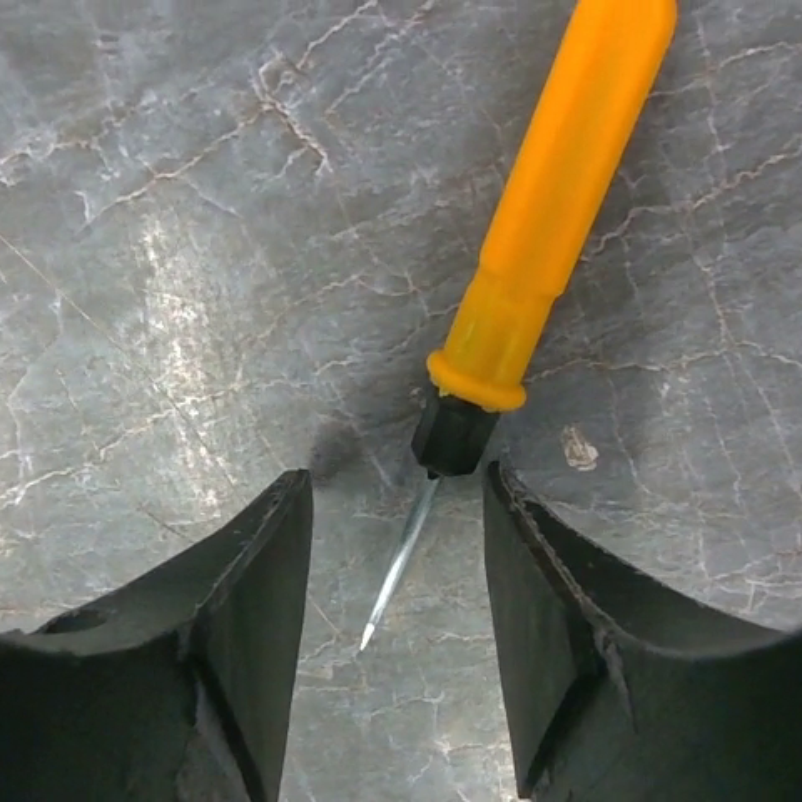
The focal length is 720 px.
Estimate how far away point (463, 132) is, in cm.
13.0
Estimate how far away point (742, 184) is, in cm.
12.8
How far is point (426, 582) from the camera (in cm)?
16.3
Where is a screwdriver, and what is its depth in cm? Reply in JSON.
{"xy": [552, 201], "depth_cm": 12.0}
